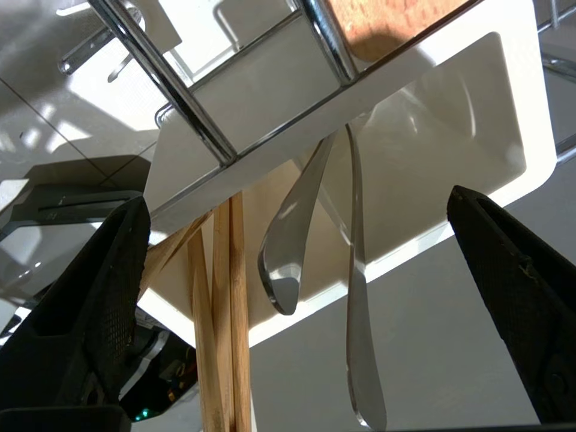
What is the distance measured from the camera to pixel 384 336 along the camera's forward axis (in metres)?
0.58

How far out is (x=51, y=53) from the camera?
59.0cm

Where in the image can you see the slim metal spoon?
(291, 240)

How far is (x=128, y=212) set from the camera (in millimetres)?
111

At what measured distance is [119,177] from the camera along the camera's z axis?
712 mm

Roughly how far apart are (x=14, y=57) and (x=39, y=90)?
0.06m

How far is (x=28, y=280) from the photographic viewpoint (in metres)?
0.51

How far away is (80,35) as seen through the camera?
59.2 cm

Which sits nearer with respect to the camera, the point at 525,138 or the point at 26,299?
the point at 525,138

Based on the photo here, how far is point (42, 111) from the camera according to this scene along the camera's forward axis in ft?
2.07

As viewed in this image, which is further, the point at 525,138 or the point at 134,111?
the point at 134,111

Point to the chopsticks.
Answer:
[228,312]

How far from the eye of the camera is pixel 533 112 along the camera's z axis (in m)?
0.14

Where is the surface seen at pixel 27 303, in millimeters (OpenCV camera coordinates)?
(-374, 126, 543)

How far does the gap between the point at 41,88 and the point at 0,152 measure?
0.468 ft

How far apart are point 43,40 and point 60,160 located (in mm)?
197

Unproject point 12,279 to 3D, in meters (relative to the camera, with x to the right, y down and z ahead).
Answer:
(-0.370, 0.086, 0.507)

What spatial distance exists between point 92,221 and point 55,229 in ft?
0.16
